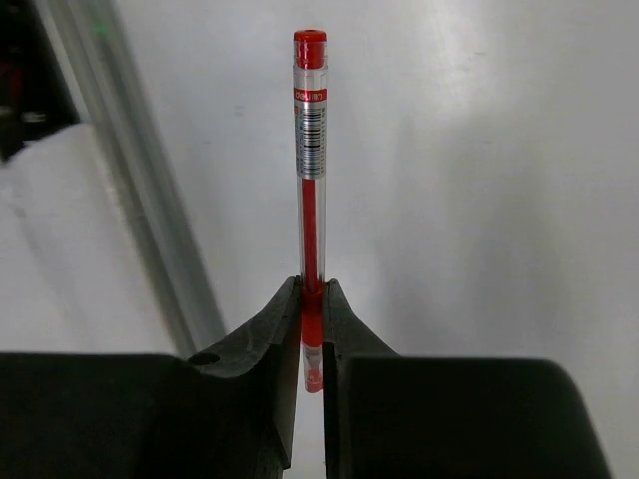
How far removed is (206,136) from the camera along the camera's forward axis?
32.6 centimetres

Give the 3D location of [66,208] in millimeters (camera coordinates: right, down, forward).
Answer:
(-266, -29, 394)

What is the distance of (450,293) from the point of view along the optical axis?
0.291 metres

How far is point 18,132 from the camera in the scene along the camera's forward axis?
381mm

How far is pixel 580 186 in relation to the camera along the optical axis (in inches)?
9.66

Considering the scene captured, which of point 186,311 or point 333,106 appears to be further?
point 186,311

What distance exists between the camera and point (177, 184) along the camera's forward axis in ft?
1.144

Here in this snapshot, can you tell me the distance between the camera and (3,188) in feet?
1.384

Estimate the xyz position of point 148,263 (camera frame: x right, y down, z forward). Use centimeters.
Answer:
(-17.6, 2.7, 38.0)

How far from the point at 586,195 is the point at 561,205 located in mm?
15

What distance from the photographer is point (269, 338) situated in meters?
0.087

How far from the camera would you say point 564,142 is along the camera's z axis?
243 mm

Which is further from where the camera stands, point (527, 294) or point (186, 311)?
point (186, 311)

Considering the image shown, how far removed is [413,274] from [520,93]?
0.465ft

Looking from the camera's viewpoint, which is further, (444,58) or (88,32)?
(88,32)

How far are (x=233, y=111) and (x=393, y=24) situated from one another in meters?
0.137

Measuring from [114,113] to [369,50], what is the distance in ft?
0.785

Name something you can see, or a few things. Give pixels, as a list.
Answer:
- red pen (310, 150)
